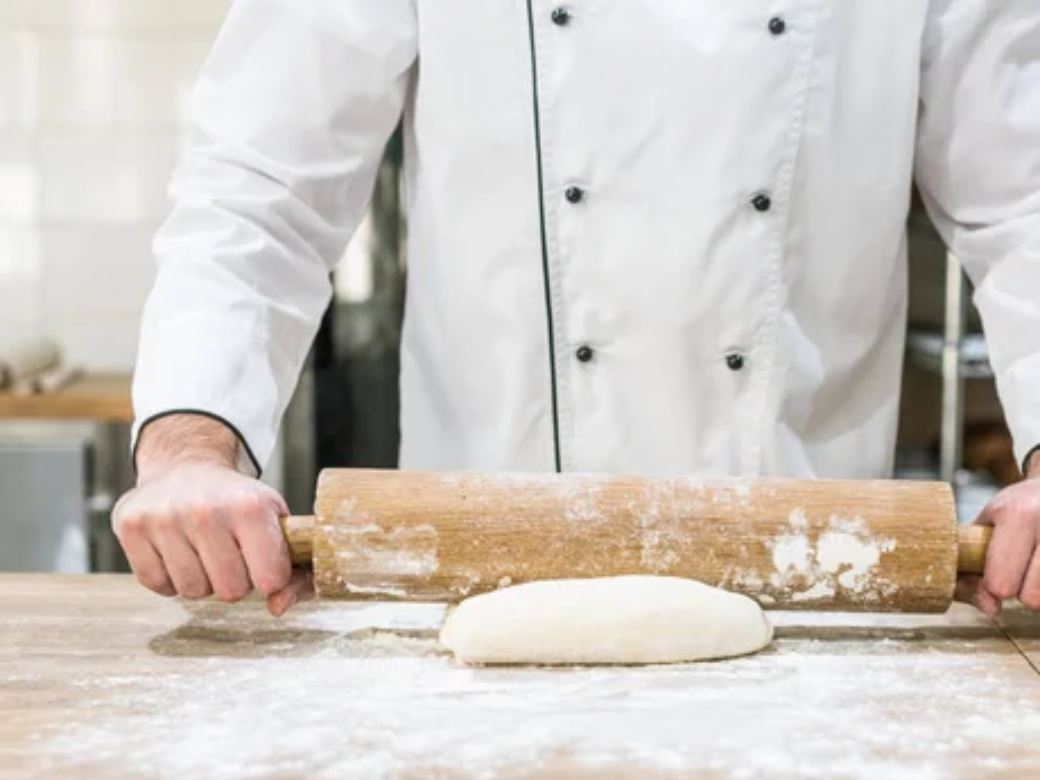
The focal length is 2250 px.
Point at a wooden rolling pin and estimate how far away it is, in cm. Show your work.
Location: (638, 536)
Opposite edges: (286, 530), (984, 543)
Span in pixels = sqrt((984 - 286)^2 + (543 - 530)^2) = 698 px
Actual span: about 42.3 cm
Distance from the camera = focal length * actual span / span in pixels = 2250 * 42.3 / 698 = 136.4 cm
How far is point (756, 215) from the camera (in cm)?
165.5
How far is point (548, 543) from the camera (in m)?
1.364
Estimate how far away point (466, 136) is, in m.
1.659
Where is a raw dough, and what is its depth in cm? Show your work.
Location: (604, 622)
Opposite edges: (444, 627), (767, 620)
Span in pixels = sqrt((767 - 444)^2 + (627 - 620)^2) = 323 px
Actual span: about 18.7 cm
Distance from the camera = focal length * actual span / span in pixels = 2250 * 18.7 / 323 = 130.3 cm
